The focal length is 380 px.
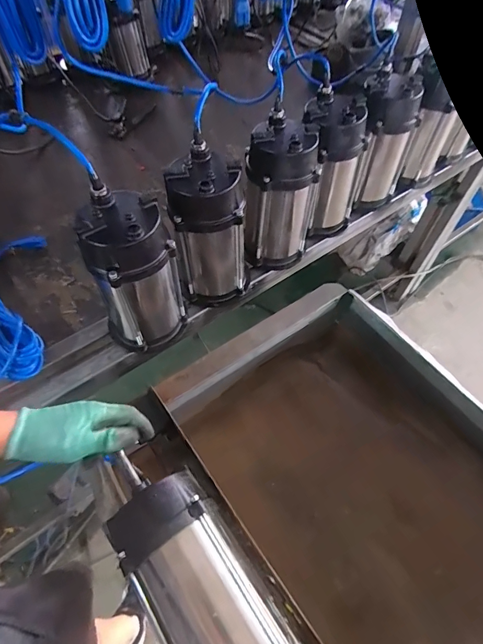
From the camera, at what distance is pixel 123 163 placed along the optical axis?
0.963 metres

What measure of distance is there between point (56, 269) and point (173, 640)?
25.92 inches

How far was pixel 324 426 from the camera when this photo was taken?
810 millimetres

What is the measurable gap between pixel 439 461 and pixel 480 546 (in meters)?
0.145

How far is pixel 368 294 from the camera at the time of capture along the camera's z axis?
59.74 inches

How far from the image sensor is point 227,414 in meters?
0.791

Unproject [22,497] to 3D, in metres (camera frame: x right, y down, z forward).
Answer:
(-0.710, 0.571, 1.250)

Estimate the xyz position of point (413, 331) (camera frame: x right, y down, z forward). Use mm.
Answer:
(707, 40, 1585)

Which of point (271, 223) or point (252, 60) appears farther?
point (252, 60)

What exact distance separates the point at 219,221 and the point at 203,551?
0.433 m

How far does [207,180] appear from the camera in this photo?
1.802 feet

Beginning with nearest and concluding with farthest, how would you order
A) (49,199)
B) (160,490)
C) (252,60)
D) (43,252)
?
(160,490), (43,252), (49,199), (252,60)

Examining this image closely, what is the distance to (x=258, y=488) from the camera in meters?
0.774

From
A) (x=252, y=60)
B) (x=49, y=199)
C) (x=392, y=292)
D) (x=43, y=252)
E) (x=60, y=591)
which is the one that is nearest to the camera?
(x=60, y=591)

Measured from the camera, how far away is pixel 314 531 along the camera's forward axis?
74.1cm

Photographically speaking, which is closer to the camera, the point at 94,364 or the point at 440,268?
the point at 94,364

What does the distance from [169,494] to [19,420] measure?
18.5 cm

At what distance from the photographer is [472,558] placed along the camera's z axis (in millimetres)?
659

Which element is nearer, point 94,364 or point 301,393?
point 94,364

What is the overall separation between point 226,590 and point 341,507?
0.424m

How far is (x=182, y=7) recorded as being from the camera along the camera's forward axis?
67.5cm

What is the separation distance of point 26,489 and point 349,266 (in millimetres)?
1498

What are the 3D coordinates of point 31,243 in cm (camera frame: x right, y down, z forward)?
(-43.2, -16.2, 79.1)
